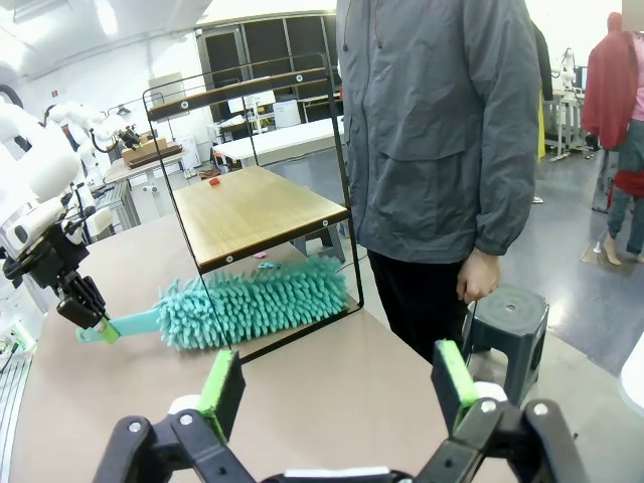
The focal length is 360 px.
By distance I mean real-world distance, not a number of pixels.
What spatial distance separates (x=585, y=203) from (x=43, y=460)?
10.287ft

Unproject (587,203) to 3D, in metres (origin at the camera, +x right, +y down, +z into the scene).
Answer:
(2.028, -0.359, 2.234)

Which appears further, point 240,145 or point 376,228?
point 240,145

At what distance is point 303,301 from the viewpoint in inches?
21.06

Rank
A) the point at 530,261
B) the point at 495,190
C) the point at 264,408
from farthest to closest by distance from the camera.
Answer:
1. the point at 530,261
2. the point at 495,190
3. the point at 264,408

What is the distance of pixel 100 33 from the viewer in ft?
12.184

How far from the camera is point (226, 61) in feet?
18.699

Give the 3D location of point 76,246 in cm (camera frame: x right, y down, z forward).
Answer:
(-33.4, -0.6, 41.6)

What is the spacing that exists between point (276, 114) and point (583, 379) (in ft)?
17.435

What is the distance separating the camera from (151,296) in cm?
67.1

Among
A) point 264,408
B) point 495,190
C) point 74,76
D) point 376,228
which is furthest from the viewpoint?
point 74,76

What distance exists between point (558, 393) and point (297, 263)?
112.6 centimetres

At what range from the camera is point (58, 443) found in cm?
35.5

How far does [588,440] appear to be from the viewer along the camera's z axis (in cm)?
83.4

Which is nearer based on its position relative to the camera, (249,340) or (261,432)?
(261,432)

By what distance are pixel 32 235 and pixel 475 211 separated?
2.174ft

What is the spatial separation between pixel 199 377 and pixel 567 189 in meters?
3.094

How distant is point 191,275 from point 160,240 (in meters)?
0.270

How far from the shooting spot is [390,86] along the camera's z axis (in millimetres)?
545

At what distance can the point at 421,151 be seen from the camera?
55.3cm

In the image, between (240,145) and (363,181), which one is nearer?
(363,181)

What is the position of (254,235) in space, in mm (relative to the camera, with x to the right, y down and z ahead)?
(-84, -18, 442)

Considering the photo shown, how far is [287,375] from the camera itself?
0.444m
